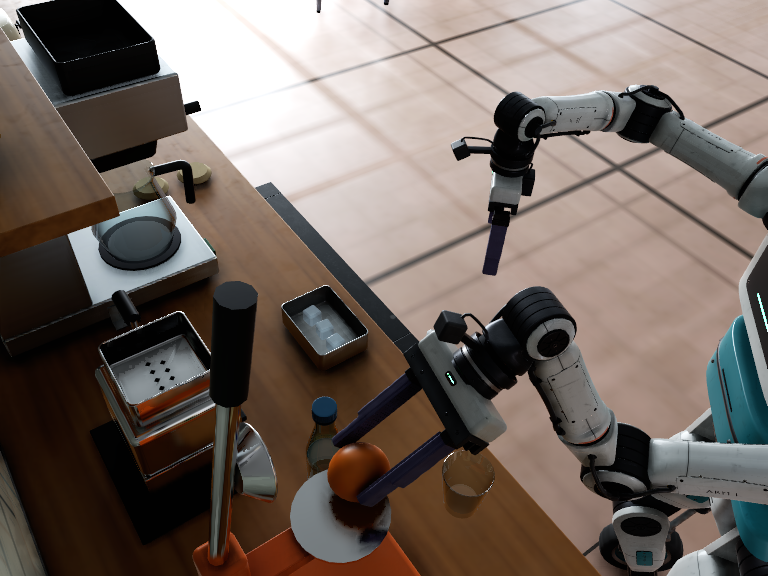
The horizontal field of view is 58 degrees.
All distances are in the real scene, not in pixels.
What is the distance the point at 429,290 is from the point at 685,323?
0.948 m

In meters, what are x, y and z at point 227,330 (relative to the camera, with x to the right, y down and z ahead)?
(-0.106, 0.029, 0.471)

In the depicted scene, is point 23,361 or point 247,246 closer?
point 23,361

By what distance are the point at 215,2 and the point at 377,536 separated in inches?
163.67

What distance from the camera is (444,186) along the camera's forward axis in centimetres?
307.3

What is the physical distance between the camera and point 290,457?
3.509 feet

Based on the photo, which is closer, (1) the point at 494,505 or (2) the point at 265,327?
(1) the point at 494,505

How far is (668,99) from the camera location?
119.7cm

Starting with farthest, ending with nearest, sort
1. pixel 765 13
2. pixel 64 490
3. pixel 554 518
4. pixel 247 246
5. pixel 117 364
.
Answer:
pixel 765 13, pixel 554 518, pixel 247 246, pixel 64 490, pixel 117 364

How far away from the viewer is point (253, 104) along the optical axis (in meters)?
3.473

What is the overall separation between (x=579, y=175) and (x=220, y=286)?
2927mm

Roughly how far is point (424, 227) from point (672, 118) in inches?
67.82

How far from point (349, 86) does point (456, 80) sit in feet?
1.900

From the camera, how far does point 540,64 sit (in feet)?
12.774

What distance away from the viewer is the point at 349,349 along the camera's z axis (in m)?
1.188

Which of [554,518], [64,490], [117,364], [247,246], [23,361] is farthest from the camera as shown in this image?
[554,518]

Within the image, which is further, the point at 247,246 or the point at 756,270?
the point at 247,246

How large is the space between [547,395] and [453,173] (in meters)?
2.439

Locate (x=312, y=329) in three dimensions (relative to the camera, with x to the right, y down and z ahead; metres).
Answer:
(-0.128, 0.074, 1.249)

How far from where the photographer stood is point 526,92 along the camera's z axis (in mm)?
3673

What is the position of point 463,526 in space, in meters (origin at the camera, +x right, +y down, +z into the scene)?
(0.115, 0.344, 1.004)

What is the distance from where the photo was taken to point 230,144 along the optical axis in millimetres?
3225

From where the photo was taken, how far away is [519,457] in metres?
2.137
